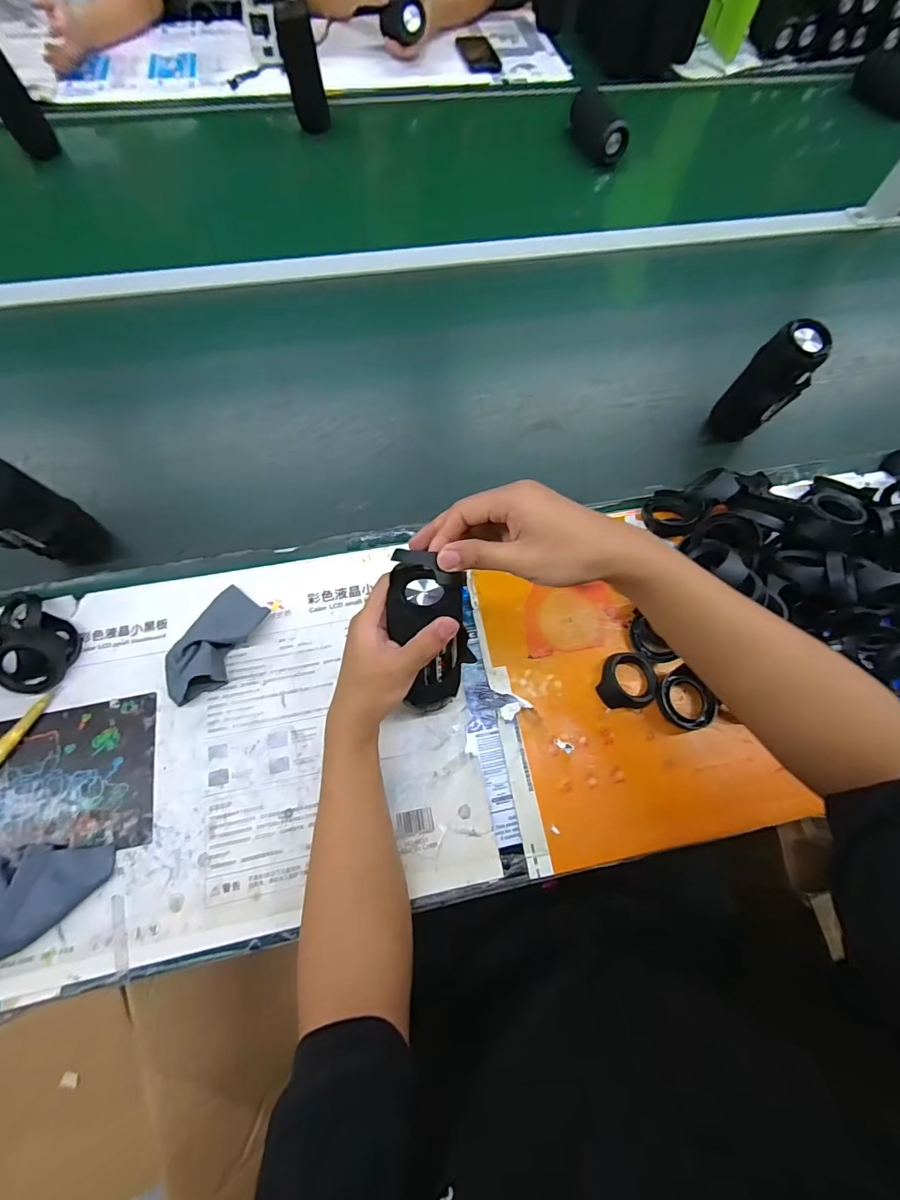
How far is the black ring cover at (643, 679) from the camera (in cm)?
48.3
